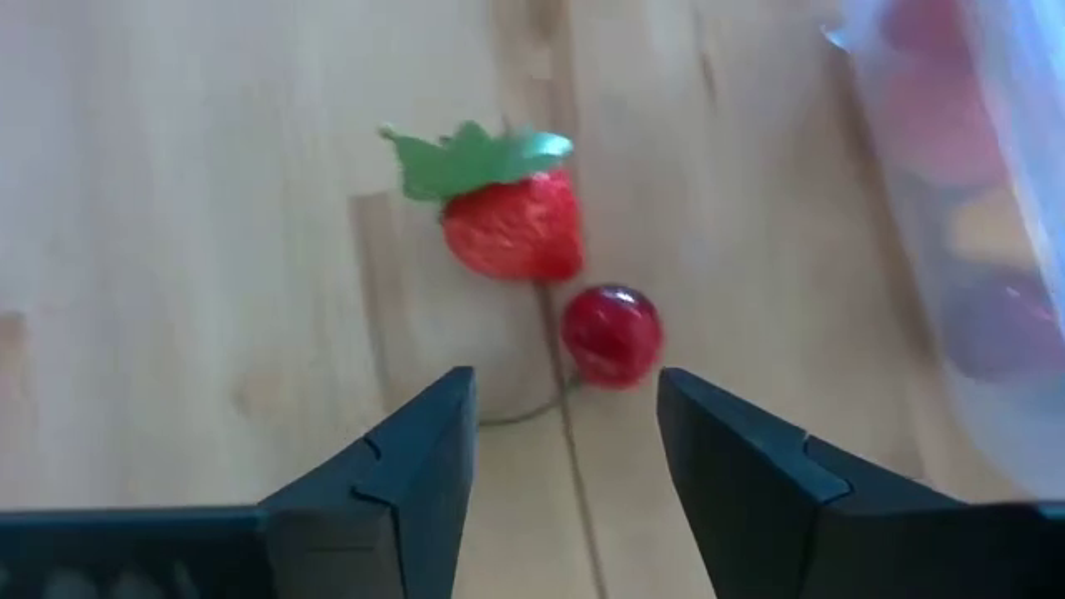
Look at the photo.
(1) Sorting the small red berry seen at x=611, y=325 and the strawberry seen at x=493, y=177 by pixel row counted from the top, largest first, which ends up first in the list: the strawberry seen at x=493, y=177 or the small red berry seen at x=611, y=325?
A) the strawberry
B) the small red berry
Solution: B
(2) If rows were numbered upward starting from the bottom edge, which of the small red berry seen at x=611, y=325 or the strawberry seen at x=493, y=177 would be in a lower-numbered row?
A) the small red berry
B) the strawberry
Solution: A
